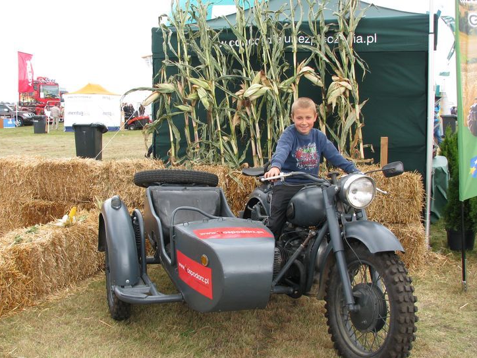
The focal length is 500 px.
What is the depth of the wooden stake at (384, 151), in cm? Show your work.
Edge pixels: (384, 136), (383, 165)
Actual size ≈ 29.5 cm
Size in the image = √((384 − 383)² + (165 − 136)²) = 29 px
Distance = focal length × actual size ÷ size in the image = 500 × 29.5 ÷ 29 = 508.6 cm
